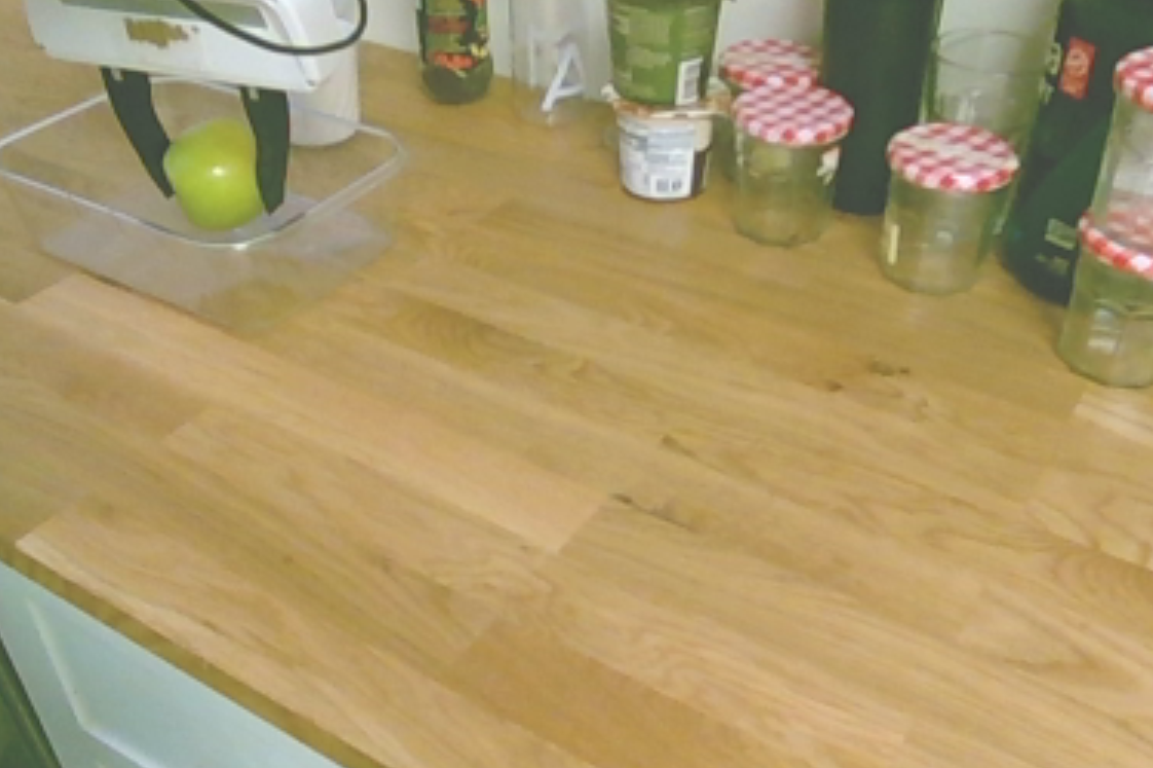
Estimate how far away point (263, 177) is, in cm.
79.6
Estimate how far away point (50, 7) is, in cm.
74.2
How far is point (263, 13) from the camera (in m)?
0.71
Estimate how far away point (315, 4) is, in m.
0.71
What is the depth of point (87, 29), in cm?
74.5
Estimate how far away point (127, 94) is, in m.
0.78
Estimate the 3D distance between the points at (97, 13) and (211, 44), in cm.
7.5
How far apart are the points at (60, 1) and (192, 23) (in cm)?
9.0
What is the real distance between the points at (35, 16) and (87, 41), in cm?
3.5
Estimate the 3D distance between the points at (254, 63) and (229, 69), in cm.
2.0
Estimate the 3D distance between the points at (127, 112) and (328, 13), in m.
0.17
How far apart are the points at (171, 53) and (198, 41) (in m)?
0.02
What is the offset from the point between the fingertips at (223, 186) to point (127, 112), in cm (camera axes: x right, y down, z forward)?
-5.2, -4.2, -3.5
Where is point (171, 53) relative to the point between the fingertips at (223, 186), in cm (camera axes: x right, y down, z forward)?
-0.6, -6.5, -8.5
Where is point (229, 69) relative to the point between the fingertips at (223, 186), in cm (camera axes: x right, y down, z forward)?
3.1, -5.4, -8.9
